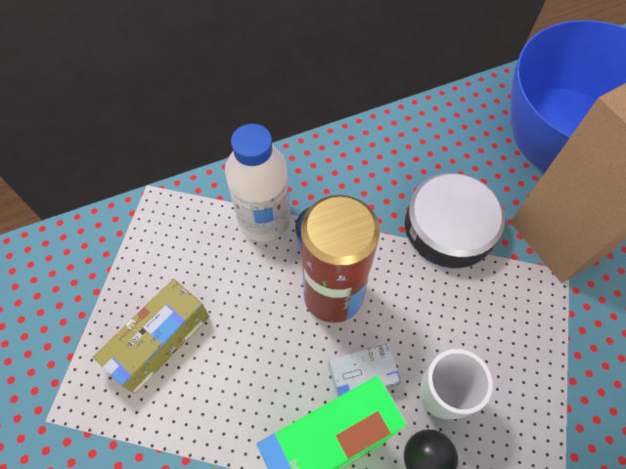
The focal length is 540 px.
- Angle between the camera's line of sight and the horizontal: 63°
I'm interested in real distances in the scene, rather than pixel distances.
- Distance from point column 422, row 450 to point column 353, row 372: 76 mm
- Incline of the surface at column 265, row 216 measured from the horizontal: 90°
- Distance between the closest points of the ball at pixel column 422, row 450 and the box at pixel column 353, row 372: 39 mm
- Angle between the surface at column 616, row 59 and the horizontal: 77°
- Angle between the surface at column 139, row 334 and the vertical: 90°
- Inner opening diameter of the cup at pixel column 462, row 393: 39 mm
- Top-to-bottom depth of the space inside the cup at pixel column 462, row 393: 66 mm
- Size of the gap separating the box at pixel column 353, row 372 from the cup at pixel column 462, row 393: 15 mm
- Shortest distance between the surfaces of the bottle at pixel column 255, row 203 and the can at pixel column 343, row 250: 49 mm
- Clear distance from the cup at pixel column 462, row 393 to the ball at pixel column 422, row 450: 10 mm
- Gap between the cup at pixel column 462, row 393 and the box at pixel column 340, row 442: 39 mm
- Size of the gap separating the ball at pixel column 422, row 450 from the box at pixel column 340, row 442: 16 mm
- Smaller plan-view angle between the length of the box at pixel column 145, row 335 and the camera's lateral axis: 50°
